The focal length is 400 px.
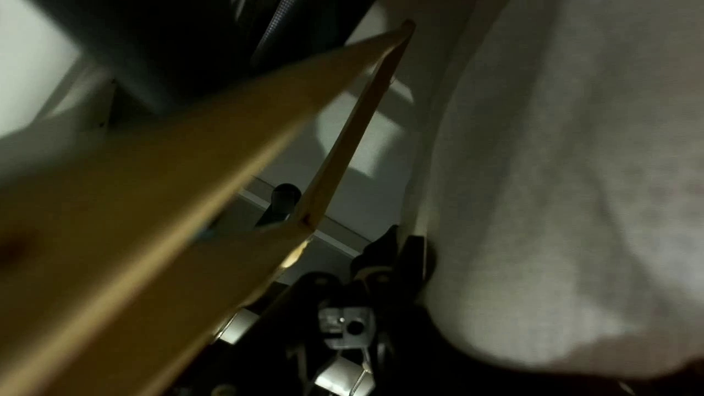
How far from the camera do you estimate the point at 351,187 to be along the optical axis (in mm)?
477

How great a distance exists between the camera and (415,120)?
0.427 m

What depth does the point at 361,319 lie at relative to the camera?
4.52 inches

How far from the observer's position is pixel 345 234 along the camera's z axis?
0.495m

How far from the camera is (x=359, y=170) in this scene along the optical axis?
1.530 ft

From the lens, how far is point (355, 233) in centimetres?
50.5

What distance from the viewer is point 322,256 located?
1.598ft

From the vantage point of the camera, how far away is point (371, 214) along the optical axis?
49.2 centimetres

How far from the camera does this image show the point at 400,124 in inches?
17.08
